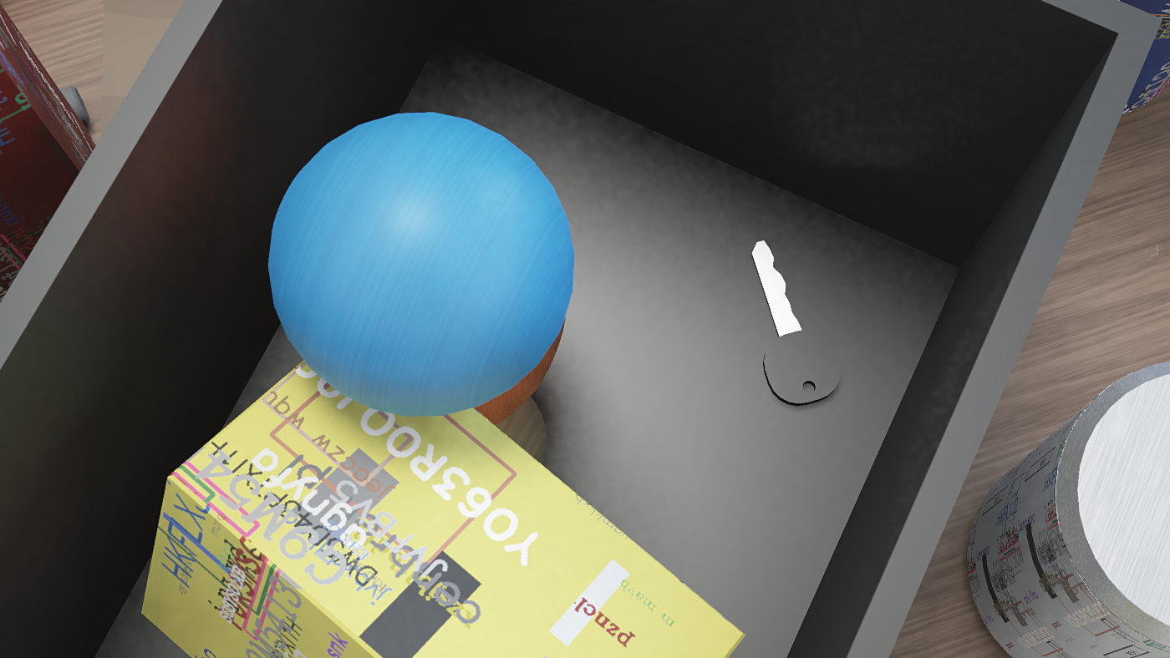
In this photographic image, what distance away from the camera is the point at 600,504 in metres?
0.527

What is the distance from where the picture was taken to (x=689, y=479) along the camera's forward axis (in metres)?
0.530

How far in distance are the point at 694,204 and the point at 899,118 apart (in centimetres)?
9.6

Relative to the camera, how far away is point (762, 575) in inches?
20.53

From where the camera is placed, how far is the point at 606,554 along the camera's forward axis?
0.404 m

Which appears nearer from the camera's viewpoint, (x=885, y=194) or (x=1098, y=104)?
(x=1098, y=104)

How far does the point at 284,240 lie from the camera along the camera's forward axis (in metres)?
0.372

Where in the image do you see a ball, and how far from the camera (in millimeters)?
(421,264), 357 millimeters

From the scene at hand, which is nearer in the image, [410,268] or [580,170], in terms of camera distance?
[410,268]

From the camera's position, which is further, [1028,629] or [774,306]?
[774,306]

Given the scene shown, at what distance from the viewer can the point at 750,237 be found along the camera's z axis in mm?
552

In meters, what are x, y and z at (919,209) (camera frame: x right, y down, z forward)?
(0.101, -0.036, 0.523)

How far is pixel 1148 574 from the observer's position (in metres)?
0.416

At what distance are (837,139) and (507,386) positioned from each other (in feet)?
0.545

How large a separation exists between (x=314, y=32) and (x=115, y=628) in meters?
0.191

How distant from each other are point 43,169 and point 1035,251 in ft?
0.759

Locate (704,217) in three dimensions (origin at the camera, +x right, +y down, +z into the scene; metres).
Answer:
(0.038, -0.036, 0.554)

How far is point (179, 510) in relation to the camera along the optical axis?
1.281ft
